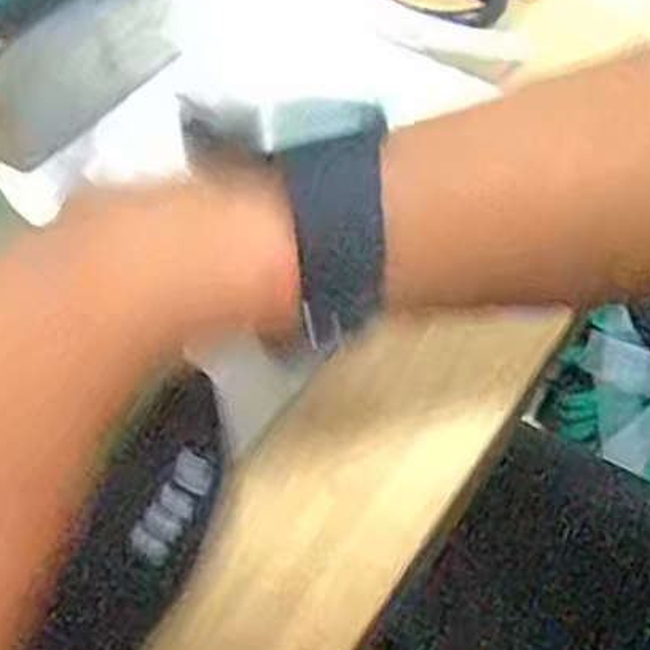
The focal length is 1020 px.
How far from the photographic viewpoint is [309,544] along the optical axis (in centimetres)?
33.8

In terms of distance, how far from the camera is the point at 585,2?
82.9 cm

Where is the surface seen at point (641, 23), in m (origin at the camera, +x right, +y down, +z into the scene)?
(0.262, -0.250, 0.822)

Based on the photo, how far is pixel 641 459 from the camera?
993 mm

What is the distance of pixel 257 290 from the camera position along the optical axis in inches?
8.73

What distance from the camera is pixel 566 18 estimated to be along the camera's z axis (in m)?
0.853

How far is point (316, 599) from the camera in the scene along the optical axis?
333 millimetres

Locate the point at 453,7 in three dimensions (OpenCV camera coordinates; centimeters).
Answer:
(6.3, -15.6, 49.2)

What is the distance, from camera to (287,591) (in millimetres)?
333

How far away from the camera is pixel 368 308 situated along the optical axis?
0.237 meters

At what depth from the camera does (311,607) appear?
1.089ft
